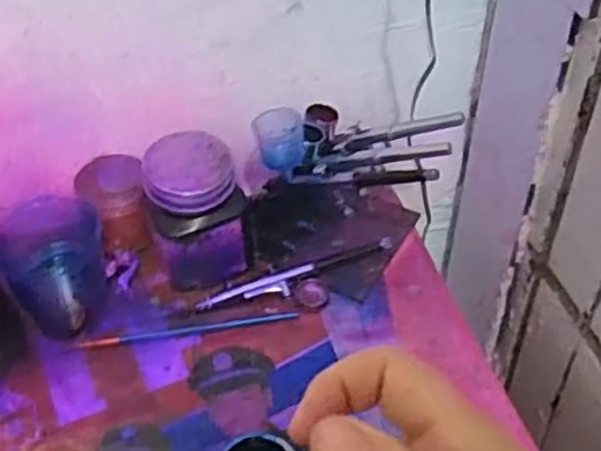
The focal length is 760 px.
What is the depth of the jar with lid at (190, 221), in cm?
56.1
